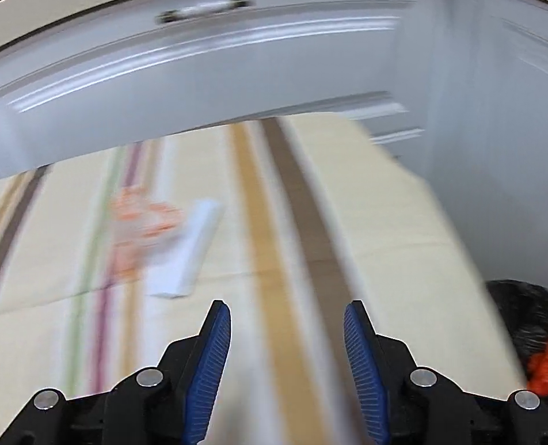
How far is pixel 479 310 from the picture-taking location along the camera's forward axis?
0.188 metres

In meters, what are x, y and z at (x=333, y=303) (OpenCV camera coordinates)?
(0.035, 0.048, 0.207)

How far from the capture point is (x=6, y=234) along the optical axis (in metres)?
0.288

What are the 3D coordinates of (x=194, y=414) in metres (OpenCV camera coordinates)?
(-0.019, 0.046, 0.075)

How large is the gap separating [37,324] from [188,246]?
132 mm

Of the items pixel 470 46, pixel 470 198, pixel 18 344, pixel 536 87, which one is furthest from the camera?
pixel 470 198

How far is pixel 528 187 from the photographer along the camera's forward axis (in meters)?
0.464

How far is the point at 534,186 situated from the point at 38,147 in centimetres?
76.9

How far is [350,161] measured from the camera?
31.1cm

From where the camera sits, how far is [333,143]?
33.8 centimetres

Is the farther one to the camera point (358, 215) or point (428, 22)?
point (428, 22)

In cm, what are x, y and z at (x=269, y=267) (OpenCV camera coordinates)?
(-0.3, 3.0, 23.1)

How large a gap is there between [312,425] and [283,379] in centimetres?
3.0

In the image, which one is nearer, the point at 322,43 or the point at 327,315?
the point at 327,315

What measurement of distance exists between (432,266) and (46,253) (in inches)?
12.02

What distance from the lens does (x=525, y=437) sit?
0.165 ft

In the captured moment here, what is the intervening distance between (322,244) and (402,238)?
0.057m

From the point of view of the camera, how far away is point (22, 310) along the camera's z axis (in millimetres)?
219

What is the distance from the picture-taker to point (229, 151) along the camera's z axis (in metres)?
0.342

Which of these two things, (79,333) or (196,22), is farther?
(196,22)

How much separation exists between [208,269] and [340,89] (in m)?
0.430

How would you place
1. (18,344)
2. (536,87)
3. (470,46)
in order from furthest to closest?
(470,46), (536,87), (18,344)

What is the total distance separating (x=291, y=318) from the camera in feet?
0.664
